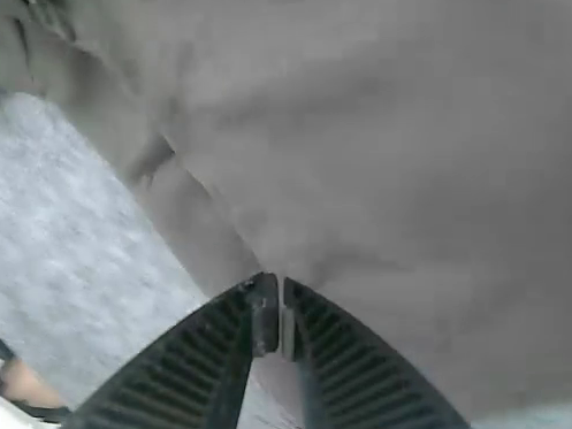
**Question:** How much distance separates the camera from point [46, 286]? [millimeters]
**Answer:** Roughly 229 mm.

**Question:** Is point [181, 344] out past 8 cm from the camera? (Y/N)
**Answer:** Y.

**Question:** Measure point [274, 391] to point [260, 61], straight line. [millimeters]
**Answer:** Roughly 156 mm.

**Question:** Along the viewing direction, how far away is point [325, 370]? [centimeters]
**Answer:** Roughly 9.9 cm.

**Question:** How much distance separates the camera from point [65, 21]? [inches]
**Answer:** Roughly 6.4 in.

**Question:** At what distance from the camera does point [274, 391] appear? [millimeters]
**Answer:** Roughly 245 mm.

